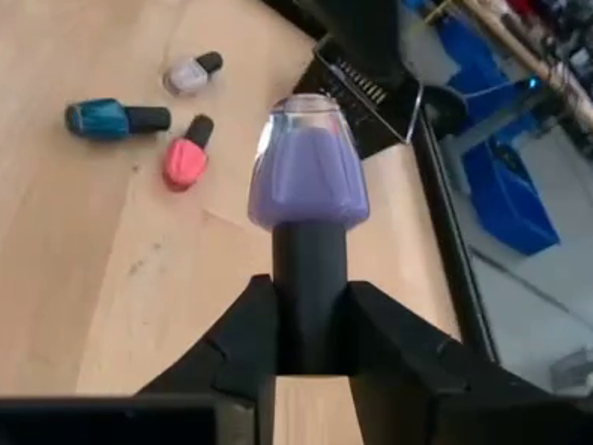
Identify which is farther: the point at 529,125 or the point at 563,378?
the point at 529,125

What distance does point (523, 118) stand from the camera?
312.6cm

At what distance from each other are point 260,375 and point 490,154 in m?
3.179

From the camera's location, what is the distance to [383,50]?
0.199 metres

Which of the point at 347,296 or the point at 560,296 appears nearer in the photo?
the point at 347,296

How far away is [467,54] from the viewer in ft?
12.644

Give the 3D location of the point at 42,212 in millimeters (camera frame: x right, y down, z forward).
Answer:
(-121, -5, 221)

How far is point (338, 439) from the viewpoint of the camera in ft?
0.893

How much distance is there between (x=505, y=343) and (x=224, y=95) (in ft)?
7.619

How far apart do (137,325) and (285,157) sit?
0.154 metres

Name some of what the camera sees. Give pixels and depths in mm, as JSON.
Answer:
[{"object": "teal bottle", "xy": [114, 119], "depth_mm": 261}, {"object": "pale bottle", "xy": [189, 72], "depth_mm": 334}, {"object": "pink bottle", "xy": [185, 157], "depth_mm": 285}, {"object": "purple nail polish bottle", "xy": [311, 169], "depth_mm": 103}]

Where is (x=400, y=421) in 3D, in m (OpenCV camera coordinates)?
(0.015, 0.028, 0.070)

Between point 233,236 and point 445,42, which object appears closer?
point 233,236

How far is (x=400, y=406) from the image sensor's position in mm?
70

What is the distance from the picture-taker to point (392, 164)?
0.505 m

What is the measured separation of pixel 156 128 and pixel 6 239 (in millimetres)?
116

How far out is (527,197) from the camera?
120.63 inches

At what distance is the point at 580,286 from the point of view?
3432 mm
